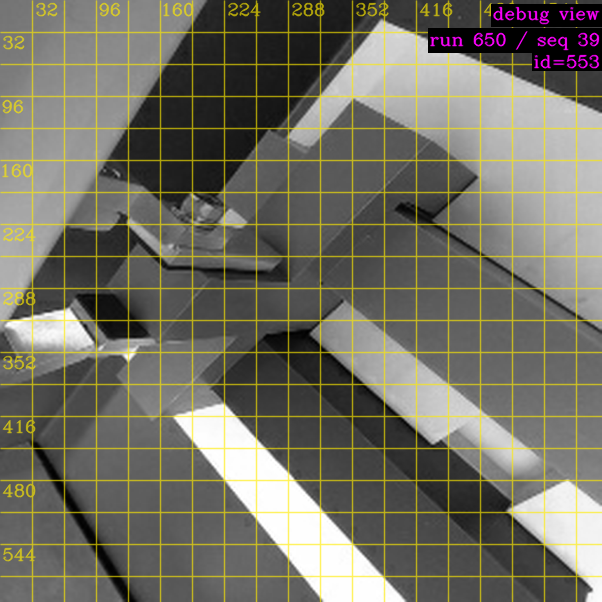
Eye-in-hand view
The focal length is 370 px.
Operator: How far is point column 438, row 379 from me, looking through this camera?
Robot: The depth at point column 438, row 379 is 16.3 cm.
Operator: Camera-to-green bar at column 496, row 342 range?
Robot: From the look of it, the green bar at column 496, row 342 is 12.7 cm from the camera.
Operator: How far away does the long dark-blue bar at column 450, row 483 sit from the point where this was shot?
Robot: The long dark-blue bar at column 450, row 483 is at a depth of 15.2 cm.
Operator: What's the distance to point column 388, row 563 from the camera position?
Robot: From the viewpoint of this photo, point column 388, row 563 is 14.6 cm away.
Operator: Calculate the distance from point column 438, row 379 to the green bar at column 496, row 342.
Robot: Between point column 438, row 379 and the green bar at column 496, row 342, the distance is 4.1 cm.
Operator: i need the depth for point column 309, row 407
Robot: The image puts point column 309, row 407 at a depth of 16.1 cm.
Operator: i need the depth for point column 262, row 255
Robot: The depth of point column 262, row 255 is 13.2 cm.
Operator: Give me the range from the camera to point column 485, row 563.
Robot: In camera coordinates, point column 485, row 563 has a depth of 12.9 cm.
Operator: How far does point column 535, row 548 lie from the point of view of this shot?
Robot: Relative to the camera, point column 535, row 548 sits at a depth of 14.3 cm.
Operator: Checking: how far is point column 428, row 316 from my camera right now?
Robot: The range from the camera to point column 428, row 316 is 13.8 cm.
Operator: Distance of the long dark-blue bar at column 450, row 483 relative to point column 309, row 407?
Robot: The real-world distance between point column 309, row 407 and the long dark-blue bar at column 450, row 483 is approximately 5.3 cm.
